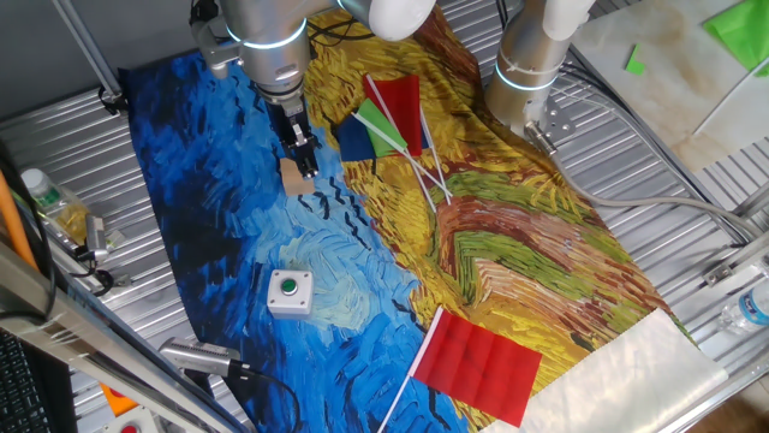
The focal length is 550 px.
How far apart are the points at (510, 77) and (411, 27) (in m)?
0.477
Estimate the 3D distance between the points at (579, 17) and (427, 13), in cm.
41.5
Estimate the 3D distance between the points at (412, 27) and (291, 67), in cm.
17.4
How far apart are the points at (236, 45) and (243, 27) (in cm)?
6.3
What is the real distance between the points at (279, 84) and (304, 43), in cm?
6.4
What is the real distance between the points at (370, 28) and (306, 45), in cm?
12.3
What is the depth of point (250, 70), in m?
0.730
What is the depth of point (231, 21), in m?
0.661
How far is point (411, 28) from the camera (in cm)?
65.8
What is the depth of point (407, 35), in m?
0.668
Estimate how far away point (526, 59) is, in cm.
102.2
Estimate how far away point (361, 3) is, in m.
0.629
